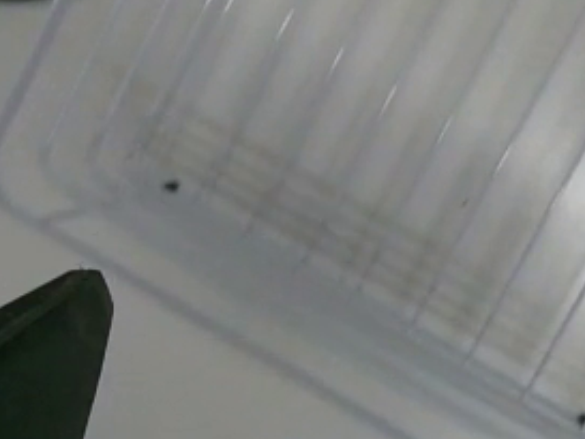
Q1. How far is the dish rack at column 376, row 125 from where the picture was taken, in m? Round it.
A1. Around 0.41 m.

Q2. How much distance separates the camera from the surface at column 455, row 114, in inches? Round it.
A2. Approximately 16 in.

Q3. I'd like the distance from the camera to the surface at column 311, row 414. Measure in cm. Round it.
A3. Estimated at 42 cm.

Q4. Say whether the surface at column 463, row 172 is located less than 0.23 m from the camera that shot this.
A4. No.

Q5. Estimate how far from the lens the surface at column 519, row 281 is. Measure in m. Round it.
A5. Close to 0.40 m.

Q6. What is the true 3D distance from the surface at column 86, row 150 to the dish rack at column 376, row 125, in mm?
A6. About 154 mm.

